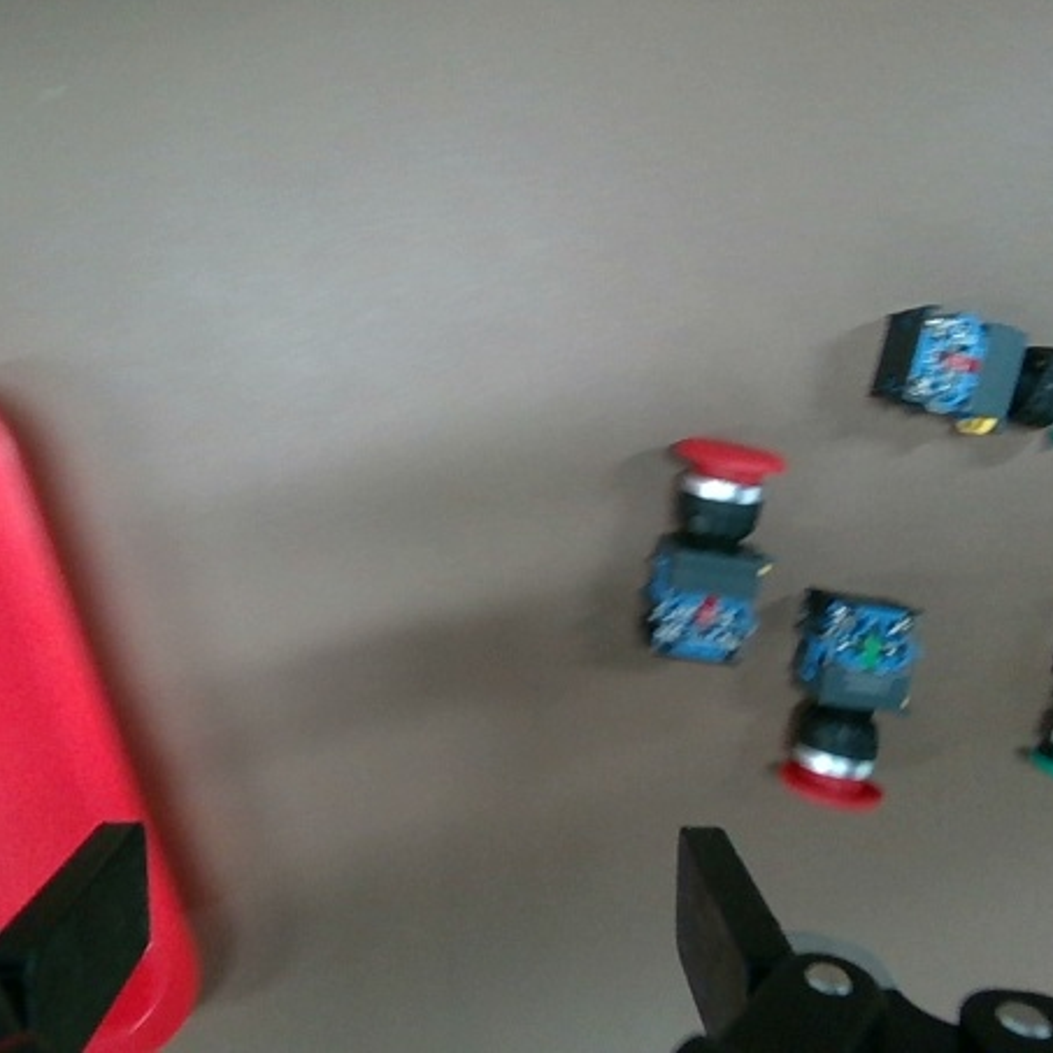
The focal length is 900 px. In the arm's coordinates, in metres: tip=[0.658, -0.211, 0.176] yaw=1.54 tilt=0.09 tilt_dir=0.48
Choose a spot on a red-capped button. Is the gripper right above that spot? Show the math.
Red-capped button: at (731, 461)
Spot straight below the gripper: (424, 590)
Error right in the image ≈ 0.108 m
Error up in the image ≈ 0.049 m
Image right, in the arm's axes = (cos(yaw), sin(yaw)) = (cos(1.54), sin(1.54)) = (0.031, 1.000)
Image up, in the arm's axes = (-sin(yaw), cos(yaw)) = (-1.000, 0.031)
Move = error right · image right + error up · image up = 0.108 · (0.031, 1.000) + 0.049 · (-1.000, 0.031) = (-0.046, 0.110) m
Target = tip + move = (0.658, -0.211) + (-0.046, 0.110) = (0.612, -0.101) m
Length of the move = √((-0.046)² + 0.110²) = 0.119 m
Lined up (within 0.02 m)? 0.119 ≥ 0.02, so no
